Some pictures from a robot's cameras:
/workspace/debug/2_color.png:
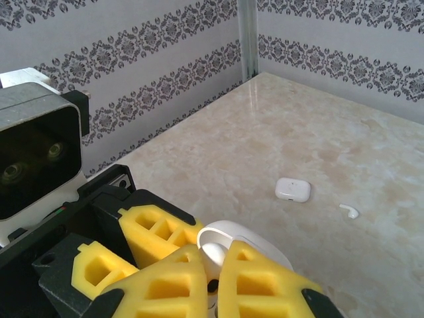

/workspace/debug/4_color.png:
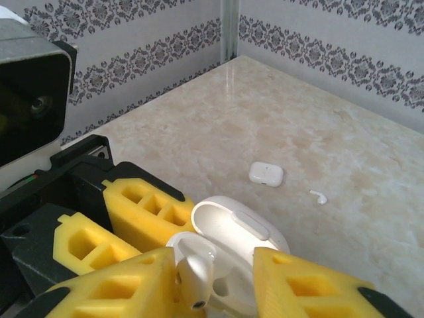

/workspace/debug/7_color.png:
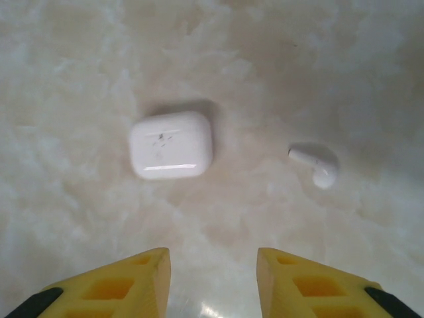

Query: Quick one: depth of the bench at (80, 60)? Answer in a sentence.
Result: The scene depth at the bench at (80, 60) is 218 millimeters.
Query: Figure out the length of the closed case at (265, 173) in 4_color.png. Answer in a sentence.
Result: The physical length of the closed case at (265, 173) in 4_color.png comes to roughly 59 millimeters.
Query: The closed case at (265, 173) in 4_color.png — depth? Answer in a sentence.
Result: The depth of the closed case at (265, 173) in 4_color.png is 461 millimeters.
